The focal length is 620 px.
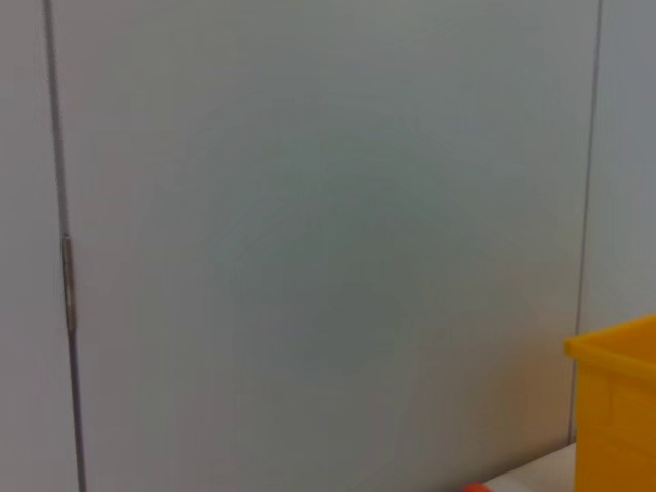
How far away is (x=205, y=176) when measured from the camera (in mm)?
332

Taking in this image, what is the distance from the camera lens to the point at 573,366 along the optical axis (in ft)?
1.752

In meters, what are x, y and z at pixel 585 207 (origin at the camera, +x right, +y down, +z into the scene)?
(0.217, -0.034, 0.517)

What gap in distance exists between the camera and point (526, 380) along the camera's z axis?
502 millimetres

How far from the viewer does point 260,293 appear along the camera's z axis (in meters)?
0.360

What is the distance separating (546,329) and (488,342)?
70 millimetres

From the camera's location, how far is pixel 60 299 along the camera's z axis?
0.303 meters

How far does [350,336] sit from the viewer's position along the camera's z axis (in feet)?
1.310

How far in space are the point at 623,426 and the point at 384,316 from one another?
166 mm

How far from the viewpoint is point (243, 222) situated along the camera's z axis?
0.348 m

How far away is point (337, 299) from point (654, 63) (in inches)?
15.33

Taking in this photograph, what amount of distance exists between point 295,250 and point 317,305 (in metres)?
0.039

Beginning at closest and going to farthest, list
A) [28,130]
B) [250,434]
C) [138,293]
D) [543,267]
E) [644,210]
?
[28,130]
[138,293]
[250,434]
[543,267]
[644,210]

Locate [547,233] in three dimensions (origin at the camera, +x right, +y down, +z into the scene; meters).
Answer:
(0.177, -0.012, 0.492)

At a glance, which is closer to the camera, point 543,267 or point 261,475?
point 261,475

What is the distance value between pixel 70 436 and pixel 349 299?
0.175 meters

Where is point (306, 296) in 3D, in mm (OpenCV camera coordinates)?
(-9, 29, 377)

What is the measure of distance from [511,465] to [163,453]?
29.4 centimetres

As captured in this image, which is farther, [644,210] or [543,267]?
[644,210]

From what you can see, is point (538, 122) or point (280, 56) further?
point (538, 122)

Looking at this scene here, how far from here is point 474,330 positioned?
1.501 ft

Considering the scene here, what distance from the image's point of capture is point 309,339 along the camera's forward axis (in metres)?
0.383

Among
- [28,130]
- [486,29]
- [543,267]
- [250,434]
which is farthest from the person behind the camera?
[543,267]
